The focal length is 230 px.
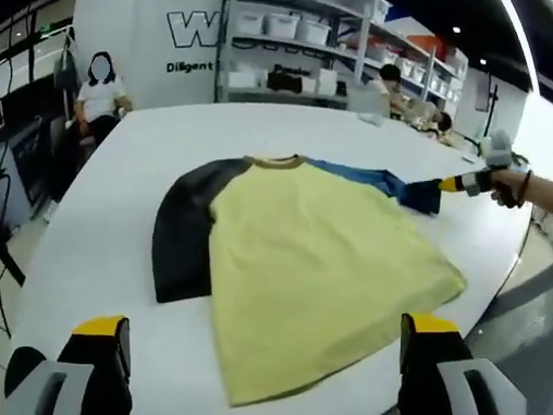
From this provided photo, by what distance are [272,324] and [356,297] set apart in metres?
0.100

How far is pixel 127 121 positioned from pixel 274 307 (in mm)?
890

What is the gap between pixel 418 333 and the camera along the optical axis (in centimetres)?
7.5

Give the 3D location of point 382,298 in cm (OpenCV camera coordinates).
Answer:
(12.4, 10.4, 23.3)

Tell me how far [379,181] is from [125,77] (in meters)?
2.621

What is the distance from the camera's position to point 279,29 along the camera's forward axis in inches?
67.35

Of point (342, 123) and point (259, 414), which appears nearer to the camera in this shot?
point (259, 414)

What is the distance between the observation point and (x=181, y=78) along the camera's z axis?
2124mm

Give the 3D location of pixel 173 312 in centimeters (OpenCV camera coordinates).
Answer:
(-10.2, 10.4, 19.8)

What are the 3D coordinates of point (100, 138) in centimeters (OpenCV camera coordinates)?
(-142.6, -58.0, 142.8)

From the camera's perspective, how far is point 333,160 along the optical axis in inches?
22.21

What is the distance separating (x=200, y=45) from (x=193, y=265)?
265.3 cm

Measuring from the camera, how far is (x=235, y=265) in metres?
0.254

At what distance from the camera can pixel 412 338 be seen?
2.95 inches

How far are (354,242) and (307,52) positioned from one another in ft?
9.846

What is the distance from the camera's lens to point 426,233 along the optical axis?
0.362 m

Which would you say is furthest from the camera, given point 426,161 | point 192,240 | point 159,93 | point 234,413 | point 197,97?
point 197,97

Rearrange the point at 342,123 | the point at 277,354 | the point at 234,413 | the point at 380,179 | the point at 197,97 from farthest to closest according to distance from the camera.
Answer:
1. the point at 197,97
2. the point at 342,123
3. the point at 380,179
4. the point at 277,354
5. the point at 234,413

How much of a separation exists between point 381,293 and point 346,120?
0.992m

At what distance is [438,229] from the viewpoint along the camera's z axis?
1.246 feet

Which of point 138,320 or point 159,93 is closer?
point 138,320

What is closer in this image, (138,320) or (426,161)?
(138,320)

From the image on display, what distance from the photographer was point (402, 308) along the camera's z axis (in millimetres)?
222
